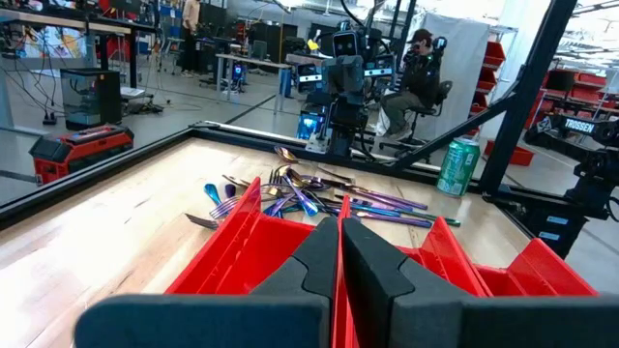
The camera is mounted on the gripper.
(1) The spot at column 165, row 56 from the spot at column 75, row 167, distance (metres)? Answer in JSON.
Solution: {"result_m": 3.448}
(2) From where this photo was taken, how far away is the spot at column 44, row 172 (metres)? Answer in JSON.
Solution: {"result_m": 1.758}
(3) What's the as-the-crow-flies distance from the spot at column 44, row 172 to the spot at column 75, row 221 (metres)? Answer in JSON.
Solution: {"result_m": 1.823}
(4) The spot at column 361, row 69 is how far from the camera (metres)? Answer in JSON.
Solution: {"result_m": 0.549}
